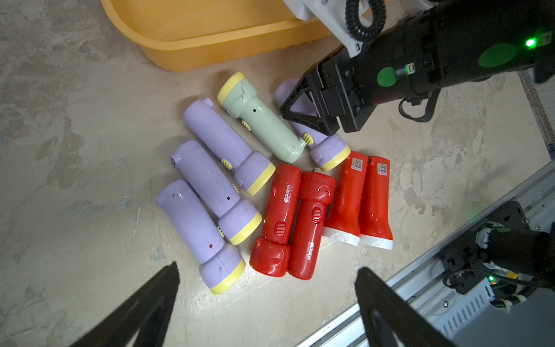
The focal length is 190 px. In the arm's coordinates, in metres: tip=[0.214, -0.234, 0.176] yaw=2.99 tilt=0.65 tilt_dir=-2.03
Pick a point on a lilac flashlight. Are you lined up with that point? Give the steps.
Lilac flashlight: pixel (253, 169)
Going straight down, the gripper lands at: (245, 235)
Gap right in the image: about 0.008 m
Gap up in the image: about 0.068 m
Image right, in the arm's axes = (cos(yaw), sin(yaw)) = (cos(2.99), sin(2.99)) = (-0.989, 0.151)
Image up, in the arm's axes = (-sin(yaw), cos(yaw)) = (-0.151, -0.989)
Move = gap right * image right + gap up * image up = 0.008 * (-0.989, 0.151) + 0.068 * (-0.151, -0.989) = (-0.018, -0.066) m
Target = tip + move = (0.214, -0.234) + (-0.018, -0.066) = (0.196, -0.300) m
Distance to move = sqrt((-0.018)^2 + (-0.066)^2) = 0.068 m
Lined up (within 0.02 m)? 0.068 >= 0.02, so no
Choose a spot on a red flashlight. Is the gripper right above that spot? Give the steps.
Red flashlight: pixel (316, 183)
Going straight down, the gripper lands at: (245, 235)
Gap right in the image: about 0.085 m
Gap up in the image: about 0.053 m
Image right, in the arm's axes = (cos(yaw), sin(yaw)) = (cos(2.99), sin(2.99)) = (-0.989, 0.151)
Image up, in the arm's axes = (-sin(yaw), cos(yaw)) = (-0.151, -0.989)
Move = gap right * image right + gap up * image up = 0.085 * (-0.989, 0.151) + 0.053 * (-0.151, -0.989) = (-0.092, -0.040) m
Target = tip + move = (0.214, -0.234) + (-0.092, -0.040) = (0.122, -0.274) m
Distance to move = sqrt((-0.092)^2 + (-0.040)^2) = 0.100 m
Lined up (within 0.02 m)? 0.100 >= 0.02, so no
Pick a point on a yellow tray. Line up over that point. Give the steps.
Yellow tray: pixel (209, 22)
Going straight down, the gripper lands at: (245, 235)
Gap right in the image: about -0.049 m
Gap up in the image: about 0.257 m
Image right, in the arm's axes = (cos(yaw), sin(yaw)) = (cos(2.99), sin(2.99)) = (-0.989, 0.151)
Image up, in the arm's axes = (-sin(yaw), cos(yaw)) = (-0.151, -0.989)
Move = gap right * image right + gap up * image up = -0.049 * (-0.989, 0.151) + 0.257 * (-0.151, -0.989) = (0.010, -0.262) m
Target = tip + move = (0.214, -0.234) + (0.010, -0.262) = (0.224, -0.496) m
Distance to move = sqrt(0.010^2 + (-0.262)^2) = 0.262 m
Lined up before moving (within 0.02 m)? 0.262 >= 0.02, so no
